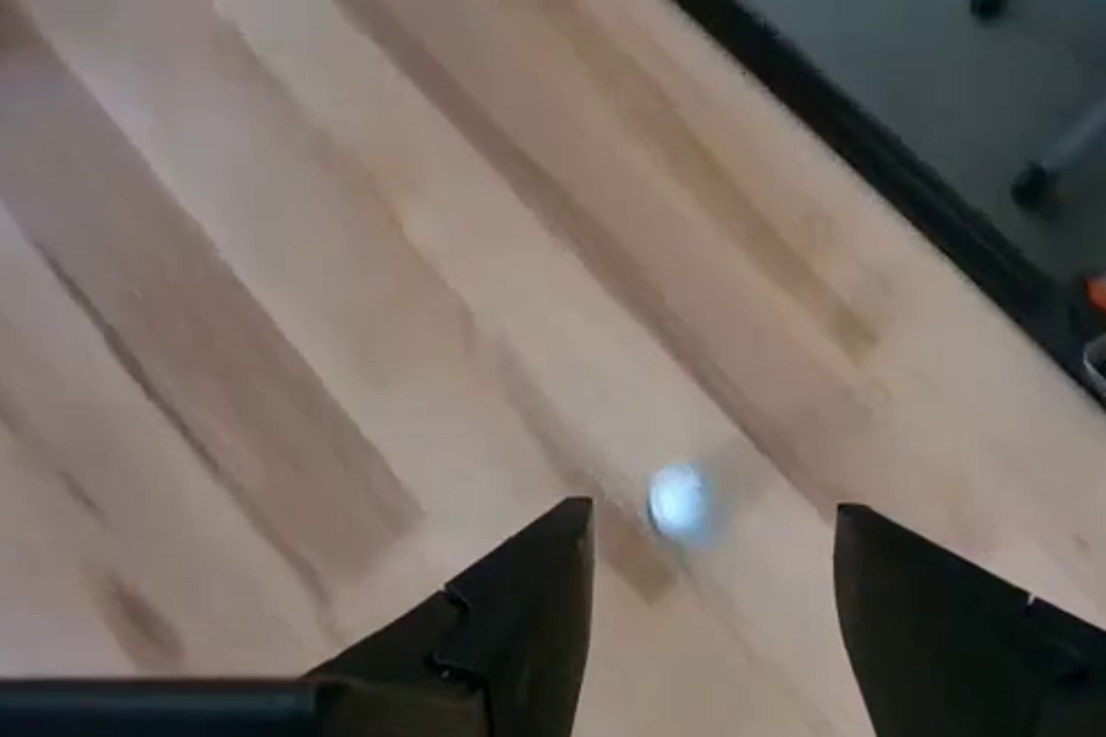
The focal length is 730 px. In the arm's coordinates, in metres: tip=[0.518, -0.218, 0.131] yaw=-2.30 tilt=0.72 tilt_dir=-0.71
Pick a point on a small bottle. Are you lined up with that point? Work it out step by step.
Small bottle: pixel (676, 501)
Going straight down, the gripper lands at: (703, 614)
Error right in the image ≈ -0.007 m
Error up in the image ≈ 0.023 m
Image right, in the arm's axes = (cos(yaw), sin(yaw)) = (cos(-2.30), sin(-2.30)) = (-0.666, -0.746)
Image up, in the arm's axes = (-sin(yaw), cos(yaw)) = (0.746, -0.666)
Move = error right · image right + error up · image up = -0.007 · (-0.666, -0.746) + 0.023 · (0.746, -0.666) = (0.022, -0.010) m
Target = tip + move = (0.518, -0.218) + (0.022, -0.010) = (0.540, -0.228) m
Length of the move = √(0.022² + (-0.010)²) = 0.024 m
Lined up (within 0.02 m)? 0.024 ≥ 0.02, so no
